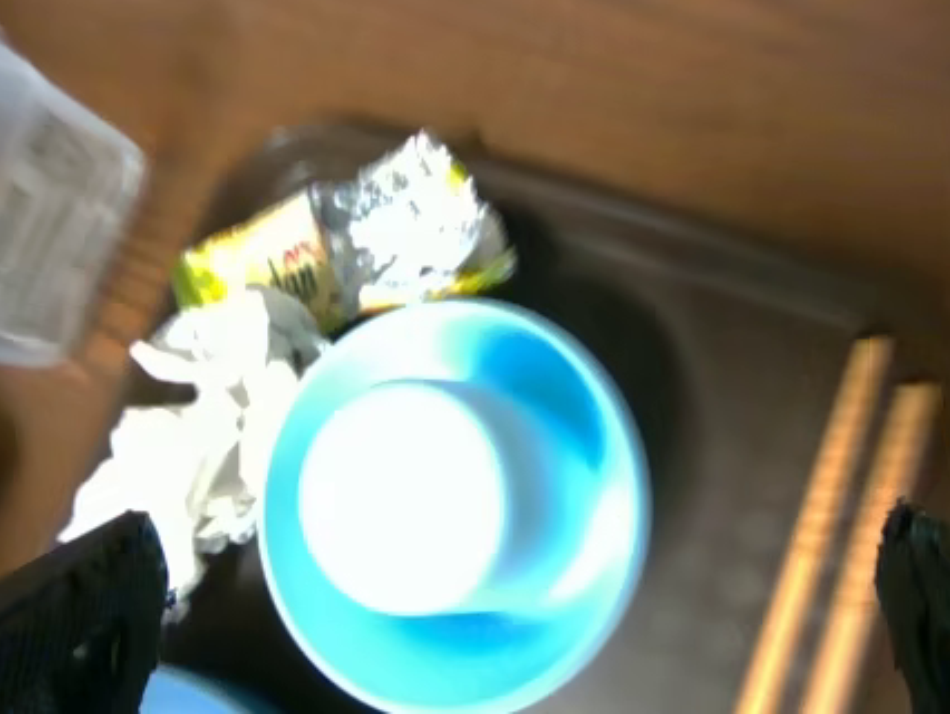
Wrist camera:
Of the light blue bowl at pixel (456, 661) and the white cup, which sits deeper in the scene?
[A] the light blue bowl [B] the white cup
A
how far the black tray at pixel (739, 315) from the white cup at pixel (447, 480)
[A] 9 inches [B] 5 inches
B
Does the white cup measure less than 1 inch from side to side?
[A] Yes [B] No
B
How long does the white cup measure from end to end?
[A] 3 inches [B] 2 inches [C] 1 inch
A
